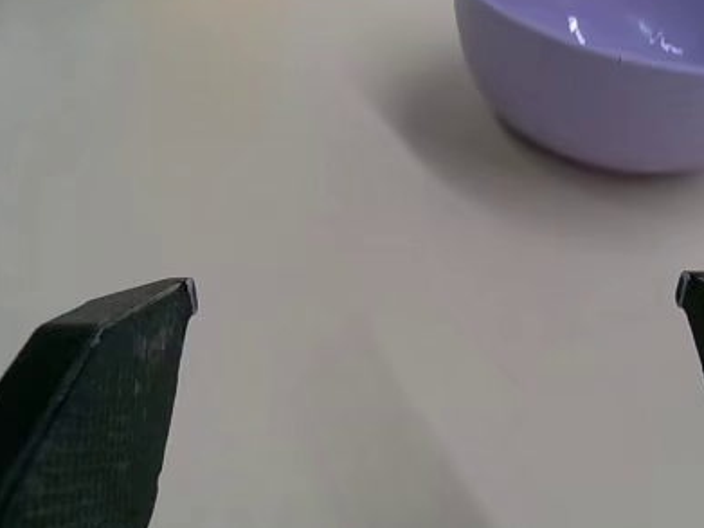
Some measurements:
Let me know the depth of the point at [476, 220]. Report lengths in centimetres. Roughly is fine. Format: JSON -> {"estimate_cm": 21}
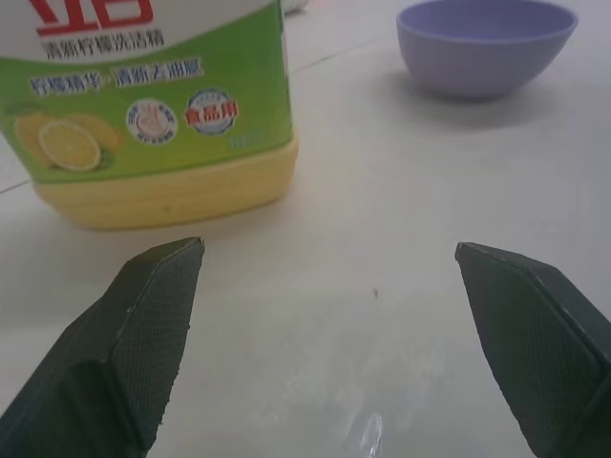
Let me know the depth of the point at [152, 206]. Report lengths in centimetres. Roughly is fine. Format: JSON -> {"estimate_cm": 20}
